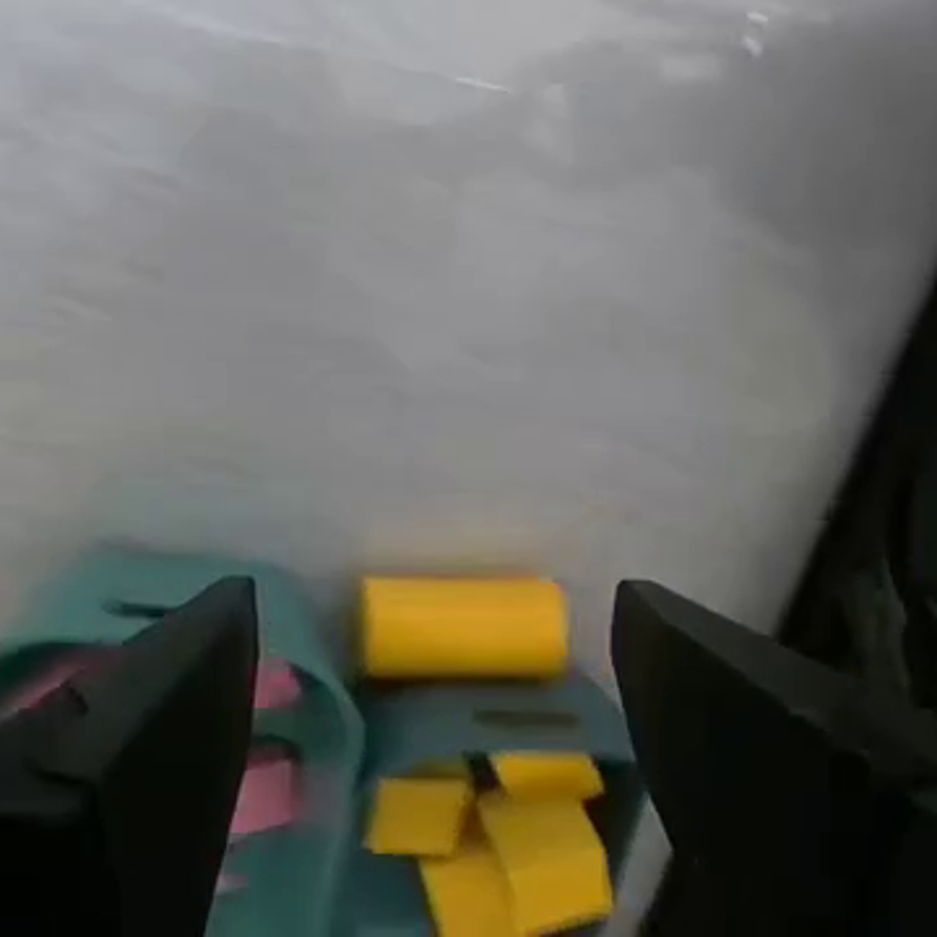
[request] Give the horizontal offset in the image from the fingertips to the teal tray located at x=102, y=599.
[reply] Left: 84 mm.
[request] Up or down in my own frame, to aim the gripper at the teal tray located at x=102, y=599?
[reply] Down.
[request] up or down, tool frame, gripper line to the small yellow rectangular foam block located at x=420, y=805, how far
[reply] Down: 119 mm.
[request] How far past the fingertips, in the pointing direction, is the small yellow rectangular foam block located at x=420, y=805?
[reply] About 100 mm.
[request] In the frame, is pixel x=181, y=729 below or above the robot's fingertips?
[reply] Below.
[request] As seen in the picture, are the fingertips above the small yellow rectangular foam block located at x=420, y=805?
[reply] Yes.
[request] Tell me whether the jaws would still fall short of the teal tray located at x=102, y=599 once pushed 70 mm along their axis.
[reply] Yes.
